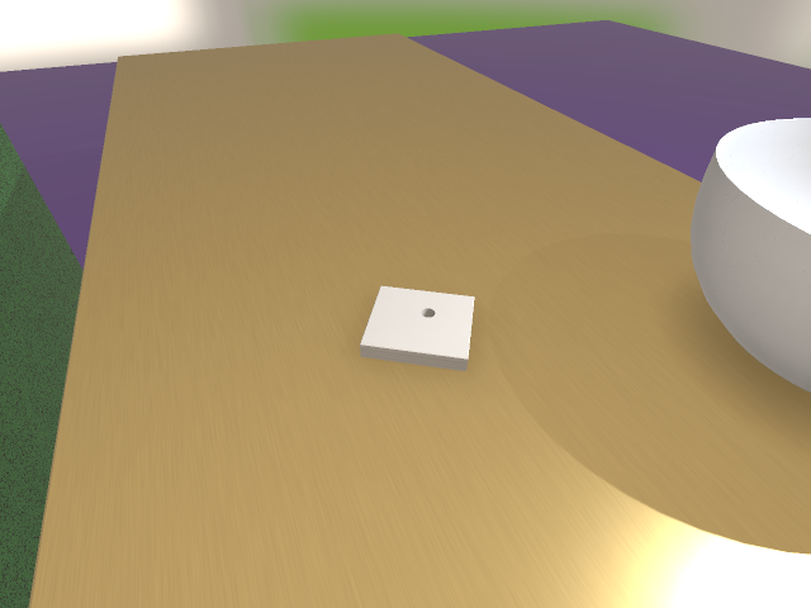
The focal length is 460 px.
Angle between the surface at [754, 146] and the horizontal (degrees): 88
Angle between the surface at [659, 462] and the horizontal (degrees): 0
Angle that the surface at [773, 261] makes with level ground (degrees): 86
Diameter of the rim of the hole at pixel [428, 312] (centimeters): 1.0
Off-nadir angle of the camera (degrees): 49
